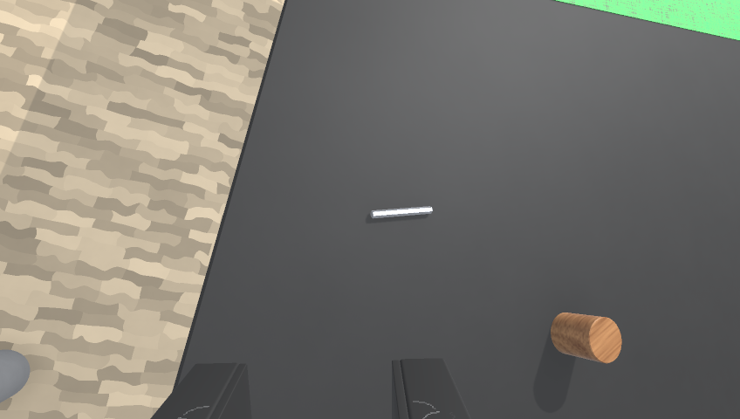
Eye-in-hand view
Q1. The cylinder @ (586, 337) from the surface at (131, 159), distance?
A1. The 3D distance between the cylinder @ (586, 337) and the surface at (131, 159) comes to 90.2 centimeters.

Q2. Please tell me whether the cylinder @ (586, 337) or the surface at (569, 140) is farther from the camera.
A2. From the camera's viewpoint, the farther of the cylinder @ (586, 337) and the surface at (569, 140) is the surface at (569, 140).

Q3. the depth at the surface at (652, 298)?
A3. From where the picture was taken, the surface at (652, 298) is about 35.0 centimeters away.

Q4. In terms of distance to the camera, which is greater: the surface at (233, 72) or the surface at (445, 211)?
A4. In terms of distance to the camera, between the surface at (233, 72) and the surface at (445, 211) the larger belongs to the surface at (233, 72).

Q5. Tell me the distance from the camera to the surface at (131, 159).
A5. The camera sees the surface at (131, 159) at a depth of 83.6 centimeters.

Q6. Relative to the camera, is the surface at (65, 159) nearer than the surface at (655, 168)?
A6. No.

